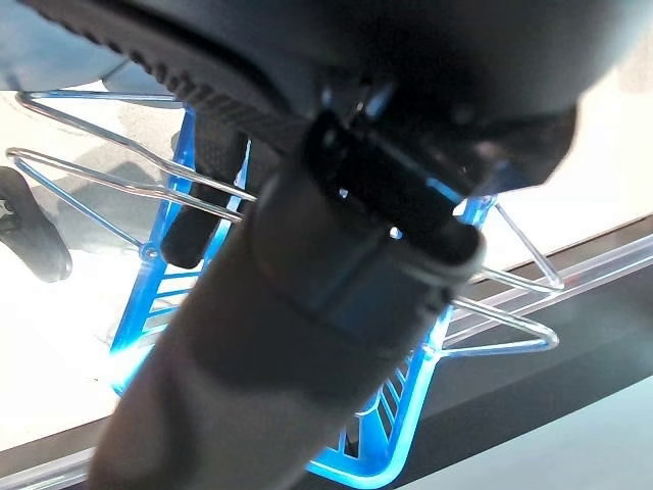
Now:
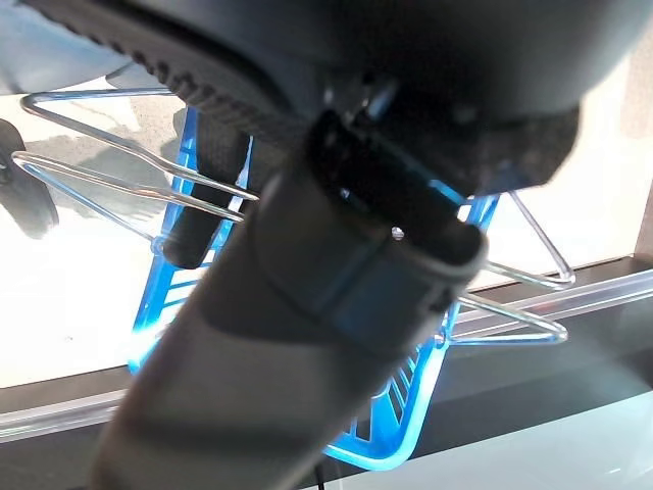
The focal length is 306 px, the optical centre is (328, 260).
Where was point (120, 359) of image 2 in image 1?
hidden
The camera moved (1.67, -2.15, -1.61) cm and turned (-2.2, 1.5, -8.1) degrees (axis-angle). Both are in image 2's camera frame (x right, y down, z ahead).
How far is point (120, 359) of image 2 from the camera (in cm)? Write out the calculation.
Match in image 1: hidden, so can't triangulate
Depth by eye ~ 52.3 cm
